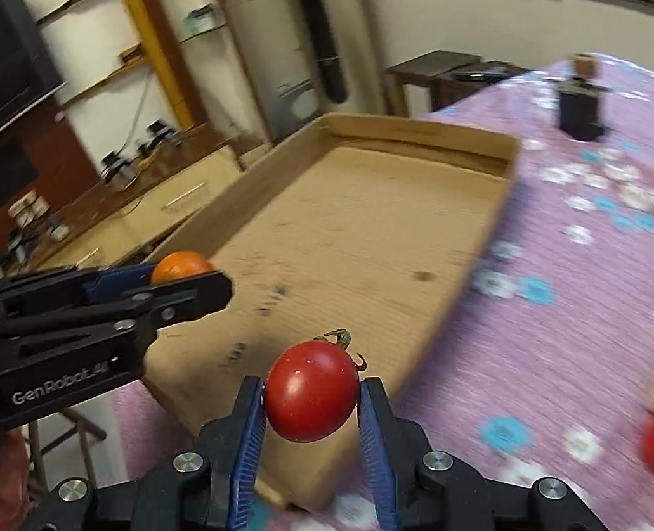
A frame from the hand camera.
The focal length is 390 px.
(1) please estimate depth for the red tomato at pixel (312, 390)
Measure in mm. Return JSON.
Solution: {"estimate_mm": 109}
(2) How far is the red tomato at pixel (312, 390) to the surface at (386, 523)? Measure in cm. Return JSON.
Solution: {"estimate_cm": 4.8}
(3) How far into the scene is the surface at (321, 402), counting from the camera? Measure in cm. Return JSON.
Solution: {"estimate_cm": 10.8}
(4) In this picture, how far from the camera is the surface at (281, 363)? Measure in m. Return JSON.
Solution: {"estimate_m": 0.117}
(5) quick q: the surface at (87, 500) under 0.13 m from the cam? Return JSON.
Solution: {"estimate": true}
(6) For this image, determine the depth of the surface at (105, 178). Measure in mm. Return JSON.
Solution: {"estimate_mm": 1675}
